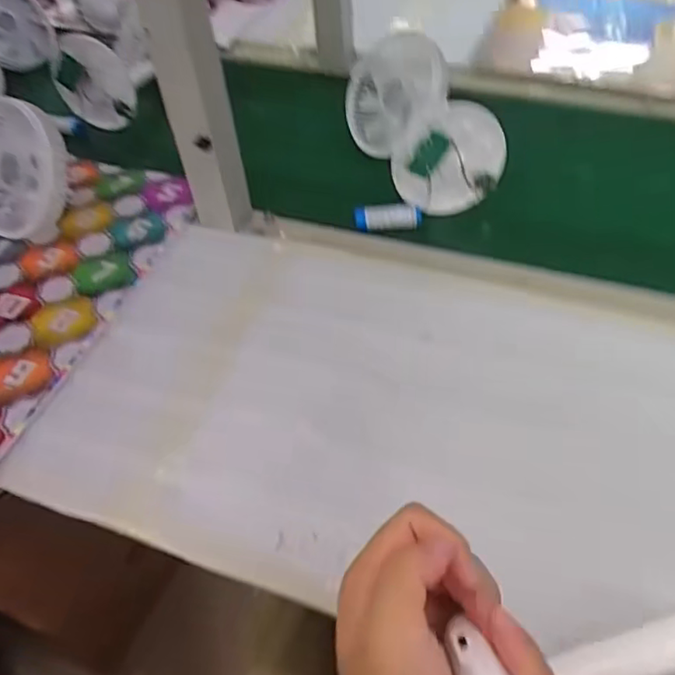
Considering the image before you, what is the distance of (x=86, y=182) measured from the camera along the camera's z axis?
0.676 m

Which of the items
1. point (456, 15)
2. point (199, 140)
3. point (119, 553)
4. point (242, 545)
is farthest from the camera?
point (119, 553)

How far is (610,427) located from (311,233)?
1.163 feet

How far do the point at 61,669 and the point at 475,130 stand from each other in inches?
39.67

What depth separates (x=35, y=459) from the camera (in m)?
0.460

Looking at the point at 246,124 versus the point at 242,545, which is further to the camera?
the point at 246,124

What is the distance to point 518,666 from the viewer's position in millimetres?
244

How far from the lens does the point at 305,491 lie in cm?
53.1

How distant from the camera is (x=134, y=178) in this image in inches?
26.84

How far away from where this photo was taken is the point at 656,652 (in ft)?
0.843

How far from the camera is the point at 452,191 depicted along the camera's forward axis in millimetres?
613

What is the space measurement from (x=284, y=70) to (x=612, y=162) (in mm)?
453

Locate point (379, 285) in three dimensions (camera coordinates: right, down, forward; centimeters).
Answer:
(4.2, -5.2, 61.7)

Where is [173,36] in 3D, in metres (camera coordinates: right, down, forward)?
(-0.125, -0.230, 0.471)

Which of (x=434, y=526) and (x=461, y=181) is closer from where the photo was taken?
(x=434, y=526)

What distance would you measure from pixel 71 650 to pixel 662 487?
91.9cm

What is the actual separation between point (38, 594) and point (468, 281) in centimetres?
77.4

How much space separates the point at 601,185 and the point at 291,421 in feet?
1.481

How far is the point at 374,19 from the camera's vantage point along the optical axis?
0.892 meters

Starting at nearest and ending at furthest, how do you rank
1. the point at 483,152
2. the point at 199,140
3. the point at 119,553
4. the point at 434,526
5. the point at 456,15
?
the point at 434,526 → the point at 199,140 → the point at 483,152 → the point at 456,15 → the point at 119,553

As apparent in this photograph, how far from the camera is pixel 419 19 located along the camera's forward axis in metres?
0.909

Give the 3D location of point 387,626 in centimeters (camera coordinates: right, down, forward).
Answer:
(1.9, 11.0, 23.5)

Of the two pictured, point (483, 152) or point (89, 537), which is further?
point (89, 537)
